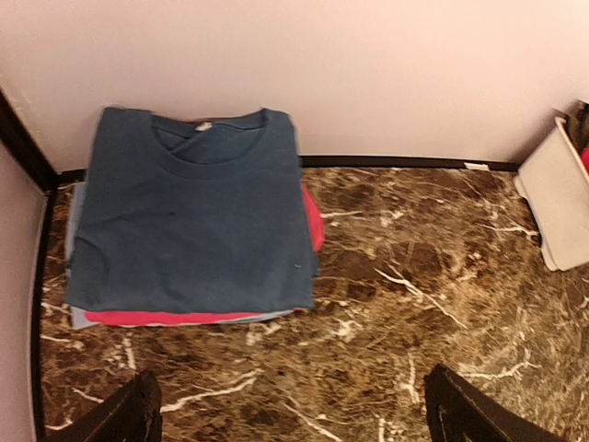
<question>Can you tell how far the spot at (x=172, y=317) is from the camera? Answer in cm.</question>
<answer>around 30.0 cm</answer>
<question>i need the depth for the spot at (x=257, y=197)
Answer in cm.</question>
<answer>around 33.4 cm</answer>
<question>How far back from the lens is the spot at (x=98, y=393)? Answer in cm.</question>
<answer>around 29.1 cm</answer>
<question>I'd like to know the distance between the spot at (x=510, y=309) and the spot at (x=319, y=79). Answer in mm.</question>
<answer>around 463 mm</answer>
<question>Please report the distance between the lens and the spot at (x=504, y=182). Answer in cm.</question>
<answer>around 54.2 cm</answer>
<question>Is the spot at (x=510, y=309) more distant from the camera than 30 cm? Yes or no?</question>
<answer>yes</answer>
